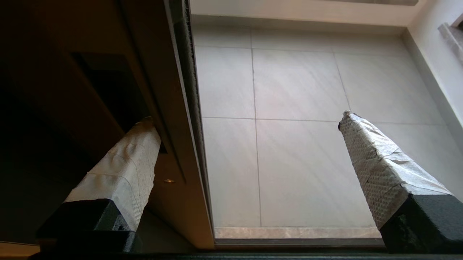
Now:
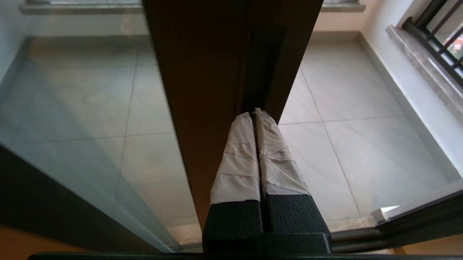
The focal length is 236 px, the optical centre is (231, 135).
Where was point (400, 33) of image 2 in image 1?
[455, 33]
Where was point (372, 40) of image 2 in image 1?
[420, 39]
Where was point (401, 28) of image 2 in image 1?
[457, 27]
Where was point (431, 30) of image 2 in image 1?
out of view
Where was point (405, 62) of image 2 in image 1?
[456, 66]
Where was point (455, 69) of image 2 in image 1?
out of view
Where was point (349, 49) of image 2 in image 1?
[392, 46]
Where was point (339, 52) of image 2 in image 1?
[380, 49]
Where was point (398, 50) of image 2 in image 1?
[449, 52]
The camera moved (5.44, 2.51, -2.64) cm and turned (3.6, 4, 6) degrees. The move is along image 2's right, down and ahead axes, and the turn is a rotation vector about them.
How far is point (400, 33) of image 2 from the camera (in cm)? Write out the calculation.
Same point in image 1: (455, 33)
Lens distortion: small
With the camera's turn undone = (455, 33) rotated by (-3.6, -4, -6) degrees = (411, 35)
Shift in x = 411 - 400 = 11 px
Pixels from centre = 411 - 231 = 180 px
Depth = (focal length * move right - pixels from centre * move ahead) / shift = (236 * 5.44 - 180 * (-2.64)) / 11 = (1283.84 - (-475.2)) / 11 = 1759.04 / 11 = 159.9 cm
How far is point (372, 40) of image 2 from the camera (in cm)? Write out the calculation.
Same point in image 1: (420, 39)
Lens distortion: small
With the camera's turn undone = (420, 39) rotated by (-3.6, -4, -6) degrees = (381, 43)
Shift in x = 381 - 372 = 9 px, too small to triangulate
Depth by eye ≈ 182.9 cm
